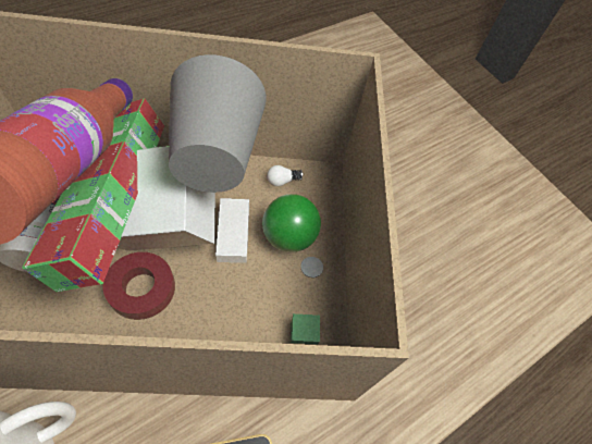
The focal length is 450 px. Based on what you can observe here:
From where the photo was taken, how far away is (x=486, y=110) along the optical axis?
5.738 feet

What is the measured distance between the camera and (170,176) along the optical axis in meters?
0.425

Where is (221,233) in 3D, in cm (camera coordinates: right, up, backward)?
(-8.2, -1.3, -49.4)

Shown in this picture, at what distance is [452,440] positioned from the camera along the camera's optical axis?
1.112 m

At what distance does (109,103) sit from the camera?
0.407m

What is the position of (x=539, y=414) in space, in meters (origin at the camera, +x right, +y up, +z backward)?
(0.651, -0.515, -1.165)

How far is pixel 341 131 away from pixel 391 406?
12.19 inches

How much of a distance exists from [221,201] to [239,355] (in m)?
0.254

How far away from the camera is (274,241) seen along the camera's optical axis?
473 millimetres

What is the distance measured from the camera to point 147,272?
18.61 inches

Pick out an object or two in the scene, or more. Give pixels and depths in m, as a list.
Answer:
- ball [292, 223]: 0.460 m
- bottle [33, 159]: 0.283 m
- coin [311, 267]: 0.500 m

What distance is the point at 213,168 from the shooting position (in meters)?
0.377

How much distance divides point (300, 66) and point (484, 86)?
5.297 feet

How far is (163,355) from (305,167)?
0.336 m

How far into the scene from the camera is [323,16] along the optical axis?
1946 mm
